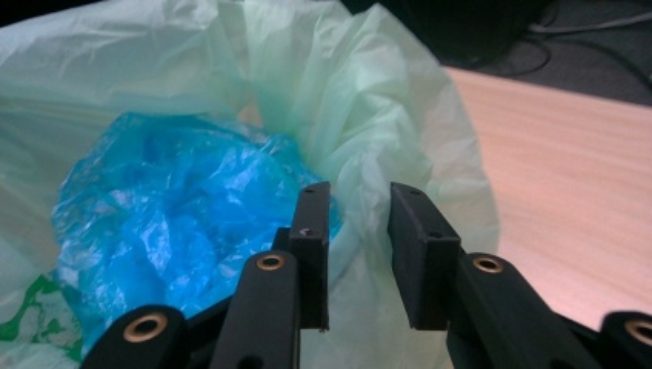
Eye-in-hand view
Quick one: point (83, 251) nearer the lens than point (631, 239)? Answer yes or no. -> yes
Estimate how far from the lens point (560, 282) is. [cm] Number only. -> 22.8
nearer the camera? point (354, 297) or point (515, 348) -> point (515, 348)
please estimate depth for point (562, 20)
[cm] Number only. -> 166.4
